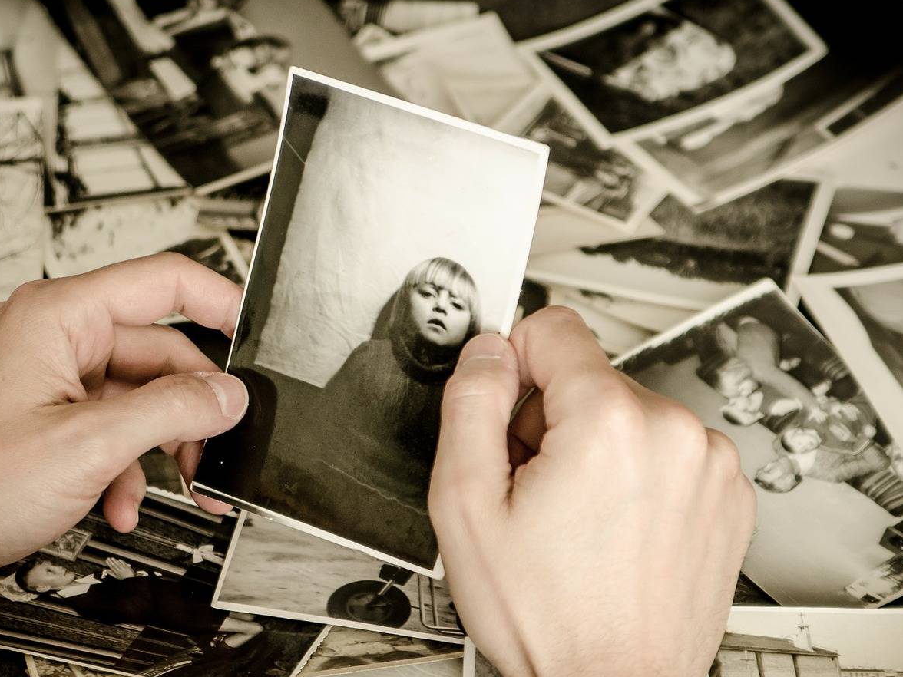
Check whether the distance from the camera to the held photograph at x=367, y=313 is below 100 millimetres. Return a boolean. False
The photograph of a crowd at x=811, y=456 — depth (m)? Approx. 0.302 metres
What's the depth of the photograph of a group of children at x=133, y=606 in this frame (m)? Approx. 0.296 metres
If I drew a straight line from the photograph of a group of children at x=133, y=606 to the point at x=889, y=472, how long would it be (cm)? Approx. 24.3 centimetres
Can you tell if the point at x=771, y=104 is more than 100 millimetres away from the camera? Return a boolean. True
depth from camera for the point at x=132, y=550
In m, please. Approx. 0.309 metres
